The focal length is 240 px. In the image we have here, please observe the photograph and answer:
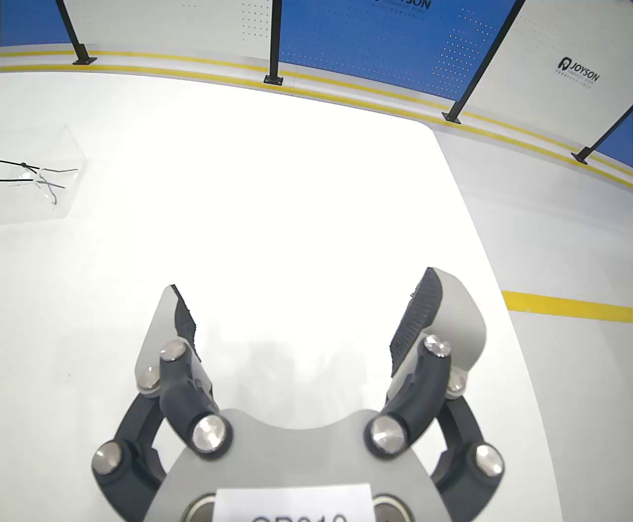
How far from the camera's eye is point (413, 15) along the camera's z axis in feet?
4.331

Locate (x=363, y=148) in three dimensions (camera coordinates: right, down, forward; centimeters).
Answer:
(7.5, -15.3, 34.3)

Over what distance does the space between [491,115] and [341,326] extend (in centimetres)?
240.8

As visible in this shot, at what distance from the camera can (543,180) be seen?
5.723 feet

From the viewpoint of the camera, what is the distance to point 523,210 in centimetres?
147.8

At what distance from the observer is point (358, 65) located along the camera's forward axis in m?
1.548

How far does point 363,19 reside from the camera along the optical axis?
1341mm

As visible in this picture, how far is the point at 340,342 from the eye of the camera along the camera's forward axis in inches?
7.45

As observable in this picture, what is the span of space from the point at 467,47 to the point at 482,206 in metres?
1.037

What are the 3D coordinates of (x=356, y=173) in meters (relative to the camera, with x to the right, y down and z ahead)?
(0.059, -0.105, 0.308)

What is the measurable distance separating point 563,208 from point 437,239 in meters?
2.126

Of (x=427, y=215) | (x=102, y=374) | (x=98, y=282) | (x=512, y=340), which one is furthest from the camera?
(x=427, y=215)

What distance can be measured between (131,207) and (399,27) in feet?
6.184

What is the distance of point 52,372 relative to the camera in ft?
0.495

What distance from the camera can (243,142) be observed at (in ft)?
1.029

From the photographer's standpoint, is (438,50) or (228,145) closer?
(228,145)

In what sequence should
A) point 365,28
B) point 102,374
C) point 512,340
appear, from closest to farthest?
point 102,374
point 512,340
point 365,28

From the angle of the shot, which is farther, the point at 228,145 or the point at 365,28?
the point at 365,28

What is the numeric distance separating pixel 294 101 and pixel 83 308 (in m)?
0.395

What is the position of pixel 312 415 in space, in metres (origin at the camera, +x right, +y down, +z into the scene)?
(0.001, 0.105, 0.160)

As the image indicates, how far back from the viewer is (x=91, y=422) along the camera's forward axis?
14.1 cm

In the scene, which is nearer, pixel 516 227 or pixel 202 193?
pixel 202 193

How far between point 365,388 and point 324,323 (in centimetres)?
5.4
